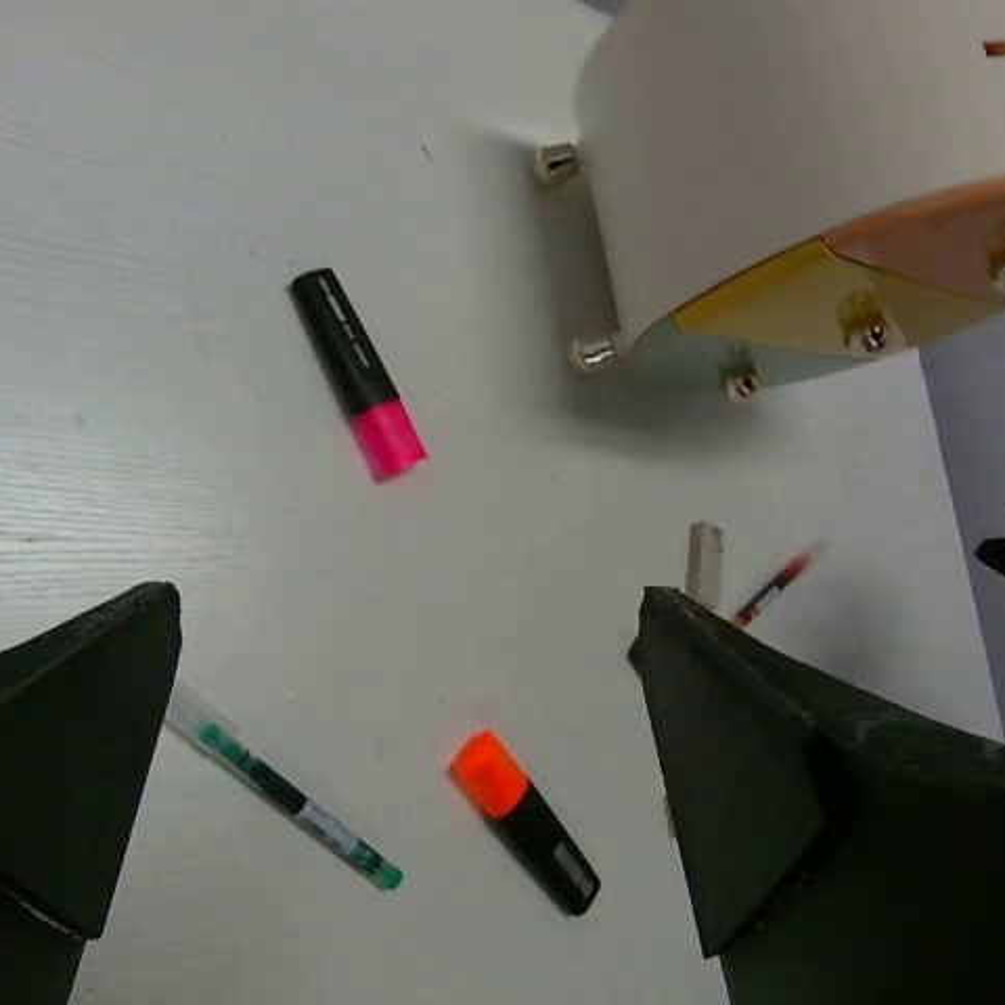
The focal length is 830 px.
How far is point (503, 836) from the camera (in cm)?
40.0
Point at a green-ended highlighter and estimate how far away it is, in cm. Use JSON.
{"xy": [191, 717], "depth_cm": 32.1}
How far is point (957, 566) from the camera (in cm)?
74.6
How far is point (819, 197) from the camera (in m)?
0.341
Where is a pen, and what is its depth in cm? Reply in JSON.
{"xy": [807, 560], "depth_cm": 60.3}
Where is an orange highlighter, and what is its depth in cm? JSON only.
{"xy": [484, 769], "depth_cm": 38.4}
